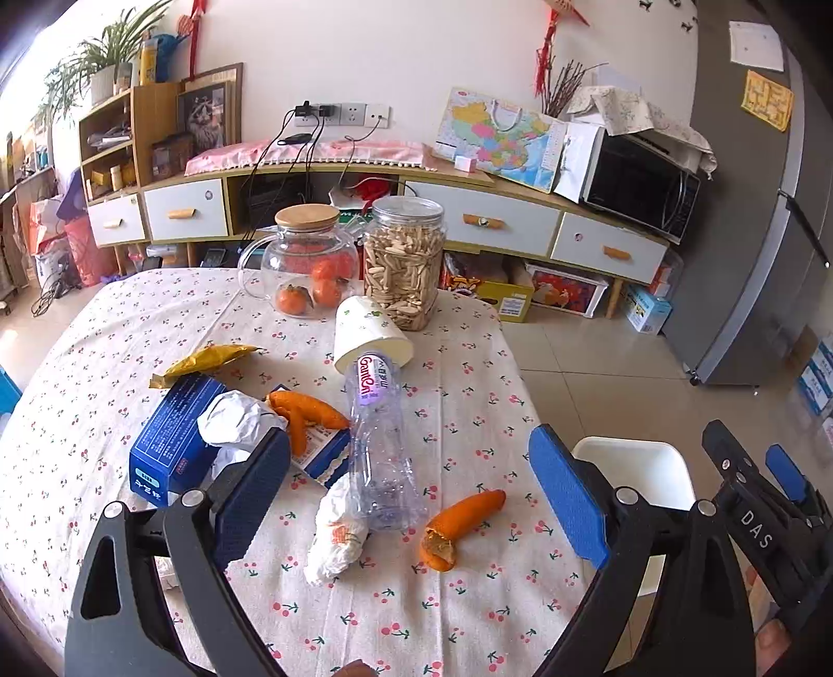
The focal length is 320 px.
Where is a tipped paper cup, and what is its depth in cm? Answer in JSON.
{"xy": [368, 333], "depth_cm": 31.5}
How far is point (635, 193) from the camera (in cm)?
72.1
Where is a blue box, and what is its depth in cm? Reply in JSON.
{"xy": [166, 443], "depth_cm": 20.2}
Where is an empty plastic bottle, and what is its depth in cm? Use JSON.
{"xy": [379, 443], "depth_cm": 21.7}
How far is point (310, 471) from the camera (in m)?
0.236
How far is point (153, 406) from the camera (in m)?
0.261
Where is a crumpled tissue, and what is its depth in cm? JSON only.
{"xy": [336, 536], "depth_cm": 18.8}
